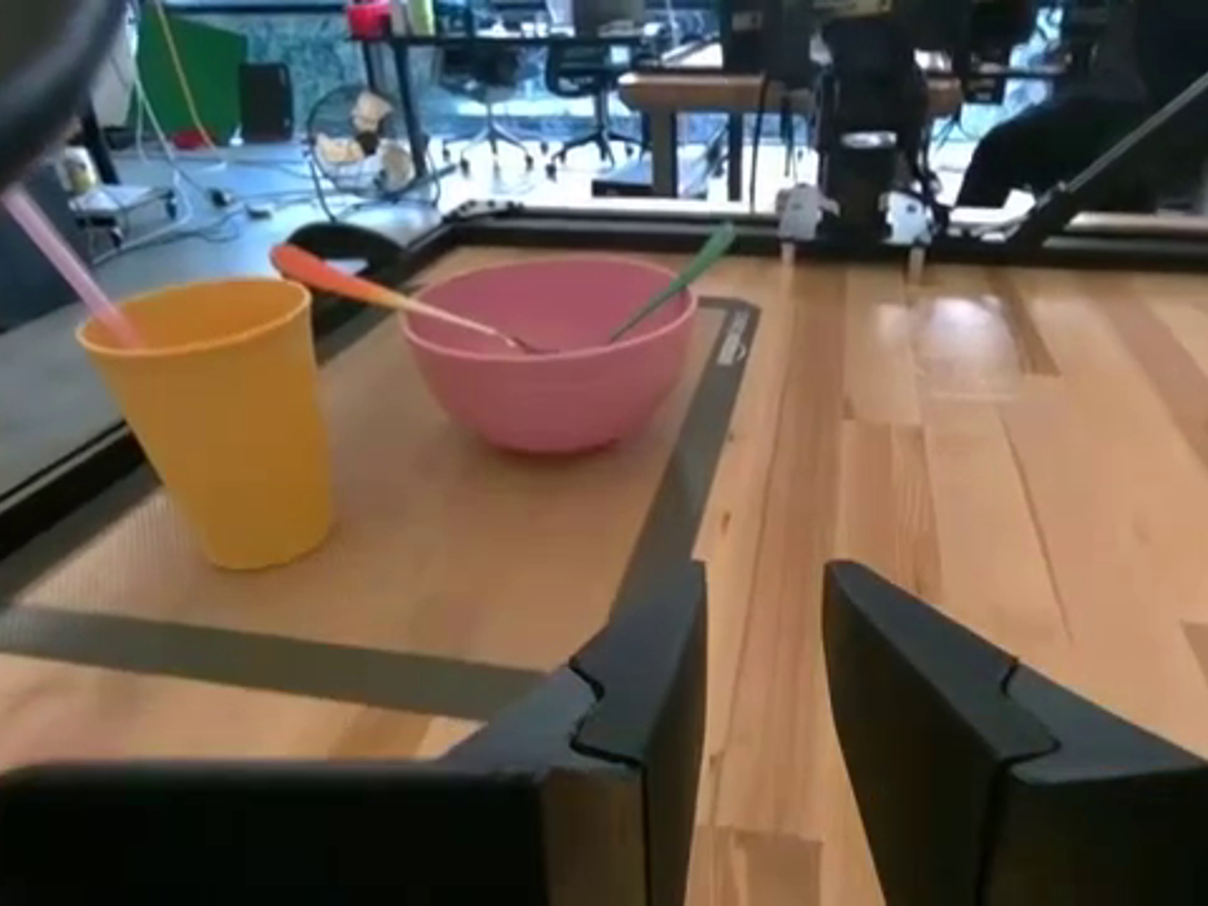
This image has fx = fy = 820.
**Question:** Which is further off, the cup or the bowl? Reply in plain English.
**Answer:** It would be the bowl.

**Question:** Give an estimate of the overall length of the cup. Reply in plain English.
**Answer:** It's about 4.8 inches long.

